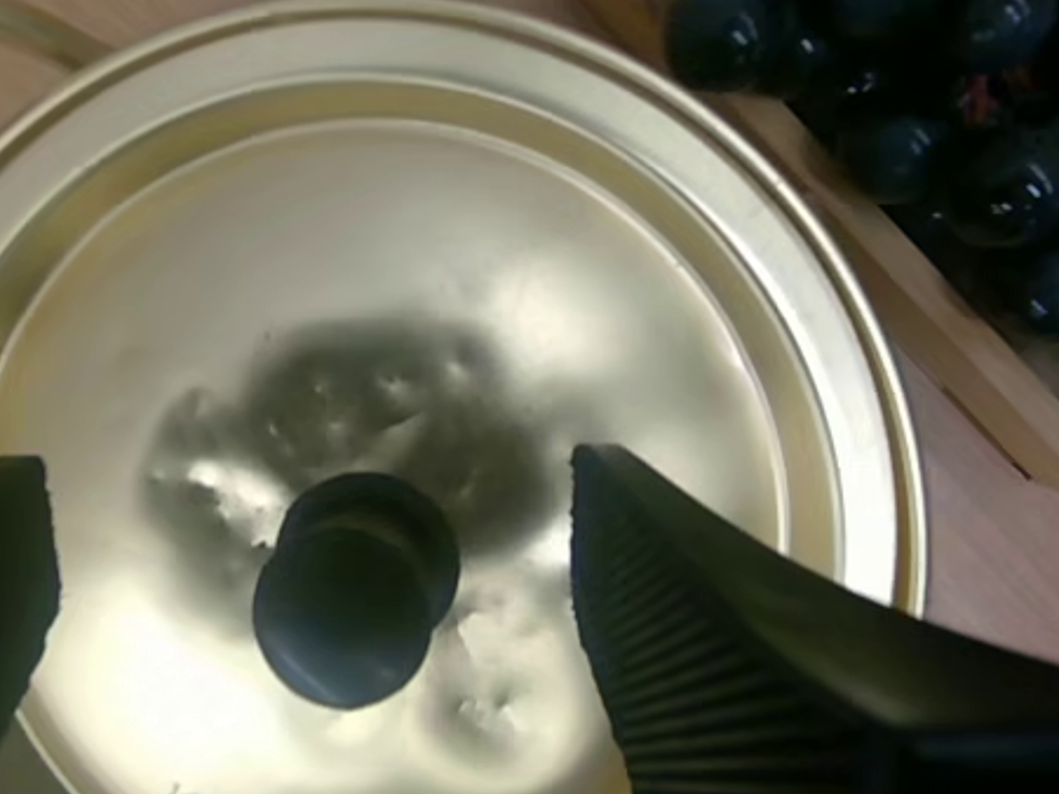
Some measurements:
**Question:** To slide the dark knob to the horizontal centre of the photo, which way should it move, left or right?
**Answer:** right

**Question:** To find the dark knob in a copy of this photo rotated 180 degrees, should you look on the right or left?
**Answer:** right

